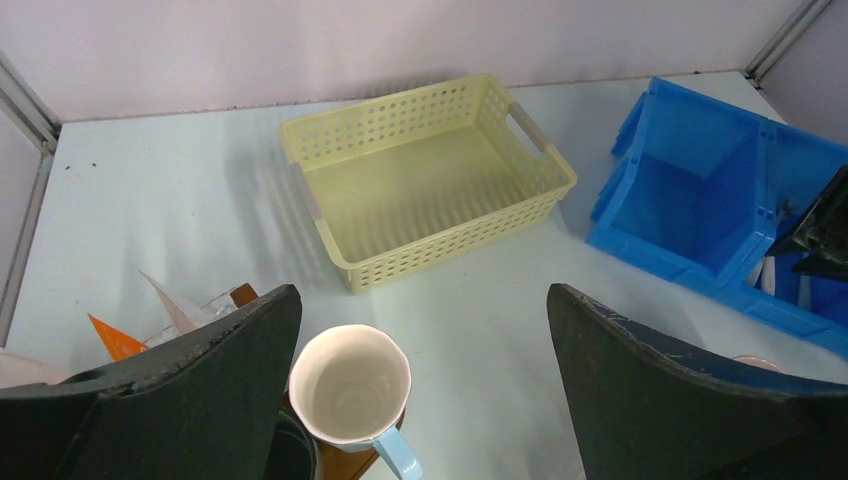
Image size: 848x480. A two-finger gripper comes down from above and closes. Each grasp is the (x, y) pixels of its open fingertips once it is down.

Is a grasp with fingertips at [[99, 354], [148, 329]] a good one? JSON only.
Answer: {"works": true}

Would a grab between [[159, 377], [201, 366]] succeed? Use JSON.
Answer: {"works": false, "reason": "misses"}

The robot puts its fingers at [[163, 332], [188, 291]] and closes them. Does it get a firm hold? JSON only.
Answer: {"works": true}

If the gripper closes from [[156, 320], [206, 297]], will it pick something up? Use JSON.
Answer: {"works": true}

